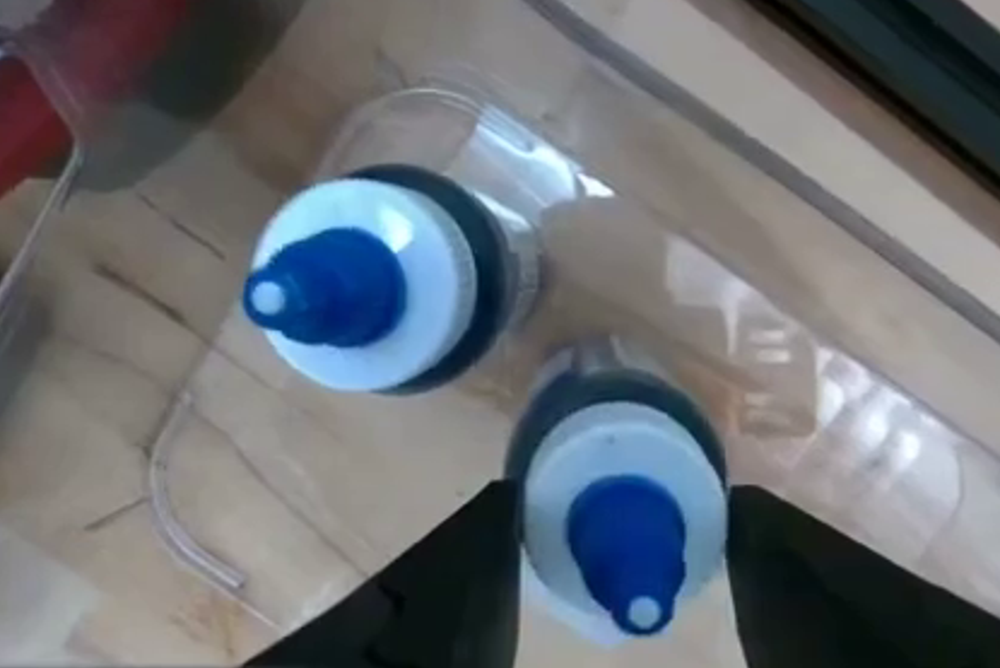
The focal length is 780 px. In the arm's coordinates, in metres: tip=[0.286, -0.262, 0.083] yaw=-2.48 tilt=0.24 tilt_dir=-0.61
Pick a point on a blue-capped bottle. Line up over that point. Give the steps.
Blue-capped bottle: at (393, 278)
Spot straight below the gripper: (629, 515)
Offset right in the picture ≈ -0.029 m
Offset up in the picture ≈ 0.033 m
Picture right, in the arm's axes = (cos(yaw), sin(yaw)) = (cos(-2.48), sin(-2.48)) = (-0.789, -0.614)
Picture up, in the arm's axes = (-sin(yaw), cos(yaw)) = (0.614, -0.789)
Move = offset right * picture right + offset up * picture up = -0.029 * (-0.789, -0.614) + 0.033 * (0.614, -0.789) = (0.043, -0.008) m
New position = tip + move = (0.286, -0.262) + (0.043, -0.008) = (0.329, -0.270) m
Length of the move = sqrt(0.043^2 + (-0.008)^2) = 0.044 m
Lined up before moving (within 0.02 m)? 0.044 >= 0.02, so no
